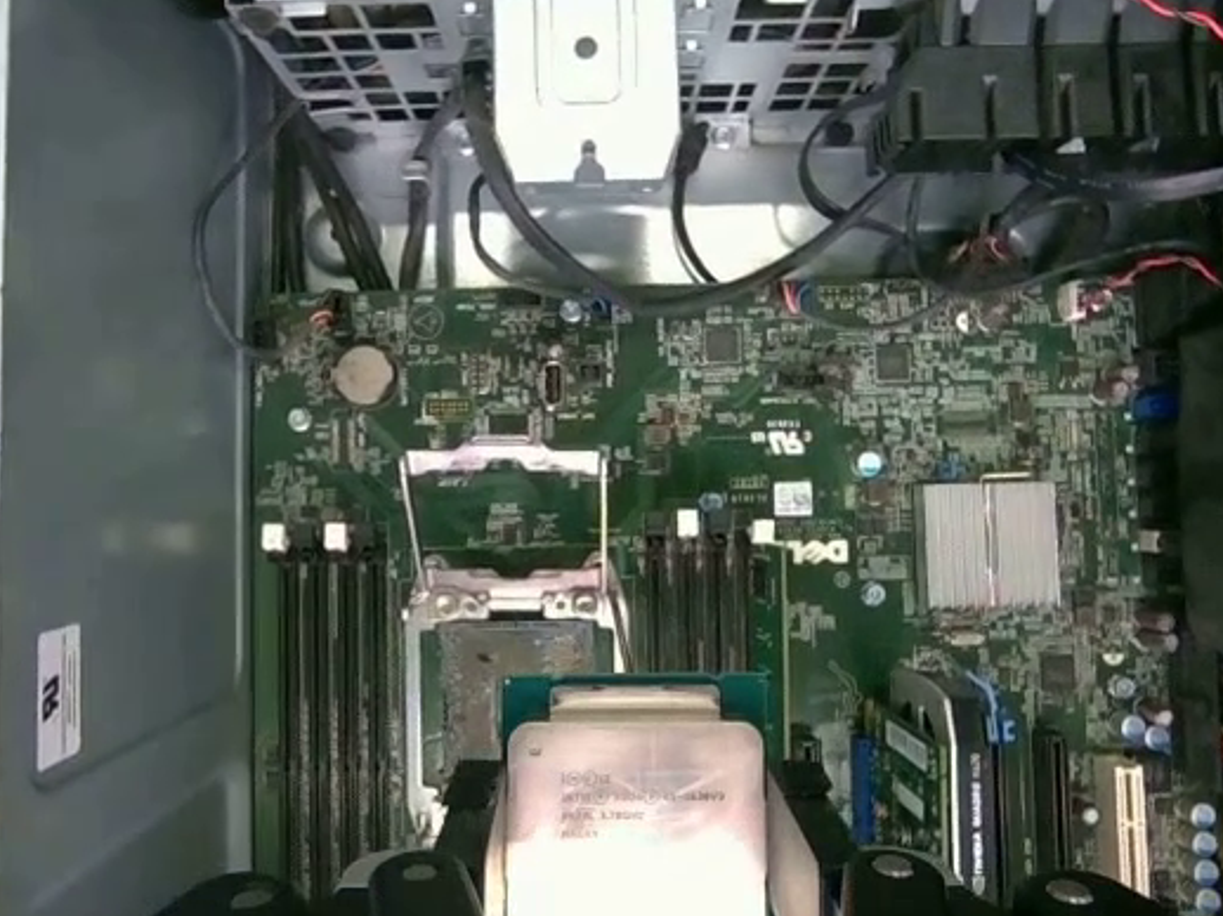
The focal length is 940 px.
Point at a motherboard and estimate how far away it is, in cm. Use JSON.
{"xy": [867, 504], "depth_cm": 31.7}
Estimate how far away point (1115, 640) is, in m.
0.313
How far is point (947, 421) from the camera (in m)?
0.318
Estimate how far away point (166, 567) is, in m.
0.264
